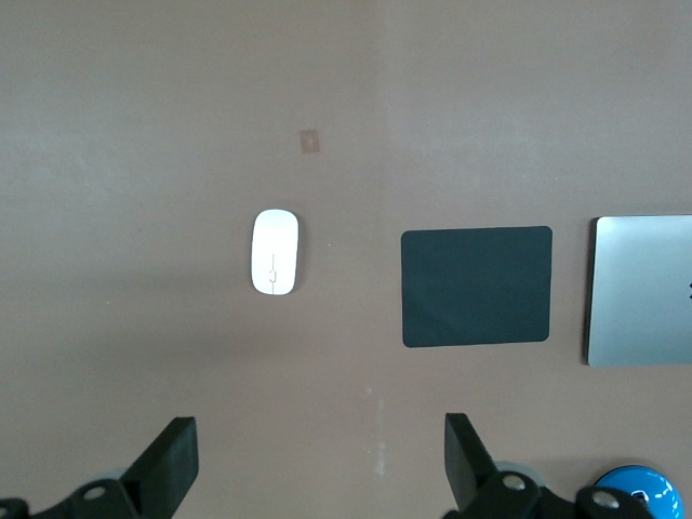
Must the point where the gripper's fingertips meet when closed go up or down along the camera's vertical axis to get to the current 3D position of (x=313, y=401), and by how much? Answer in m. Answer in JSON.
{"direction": "down", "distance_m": 0.132}

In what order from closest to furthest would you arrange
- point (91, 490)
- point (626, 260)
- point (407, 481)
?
point (91, 490) → point (626, 260) → point (407, 481)

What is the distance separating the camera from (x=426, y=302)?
574 mm

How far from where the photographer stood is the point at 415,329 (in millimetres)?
579

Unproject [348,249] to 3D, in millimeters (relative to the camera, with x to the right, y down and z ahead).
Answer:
(-1, -20, 561)

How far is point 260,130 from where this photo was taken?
0.536 metres

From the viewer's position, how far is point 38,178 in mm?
535

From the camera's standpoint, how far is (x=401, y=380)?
0.590 metres

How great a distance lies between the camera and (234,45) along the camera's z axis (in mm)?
520

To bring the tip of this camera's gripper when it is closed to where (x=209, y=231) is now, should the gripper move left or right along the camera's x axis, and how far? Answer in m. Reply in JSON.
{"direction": "left", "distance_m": 0.175}

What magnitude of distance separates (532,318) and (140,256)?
0.541 meters

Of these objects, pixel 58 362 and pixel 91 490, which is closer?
pixel 91 490

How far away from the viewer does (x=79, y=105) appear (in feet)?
1.719

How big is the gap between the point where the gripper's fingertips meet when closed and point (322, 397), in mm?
445

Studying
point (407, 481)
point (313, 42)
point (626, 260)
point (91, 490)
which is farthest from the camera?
point (407, 481)

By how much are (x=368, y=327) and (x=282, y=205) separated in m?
0.200

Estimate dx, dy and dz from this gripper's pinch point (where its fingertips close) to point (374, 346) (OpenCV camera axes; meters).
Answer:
(0.045, 0.052, 0.417)

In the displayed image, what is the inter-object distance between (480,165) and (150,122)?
1.407 feet

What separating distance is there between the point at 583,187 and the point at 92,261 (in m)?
0.663

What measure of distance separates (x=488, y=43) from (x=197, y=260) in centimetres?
46.9

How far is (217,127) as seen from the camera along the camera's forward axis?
0.533 m

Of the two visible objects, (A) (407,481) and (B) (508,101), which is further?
(A) (407,481)

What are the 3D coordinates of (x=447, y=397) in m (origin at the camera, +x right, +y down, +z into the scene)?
(0.139, 0.190, 0.596)

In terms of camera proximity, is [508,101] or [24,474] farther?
[24,474]

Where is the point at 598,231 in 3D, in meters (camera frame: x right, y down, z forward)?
(0.337, -0.044, 0.562)

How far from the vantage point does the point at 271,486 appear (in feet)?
1.993

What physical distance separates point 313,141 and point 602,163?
386mm
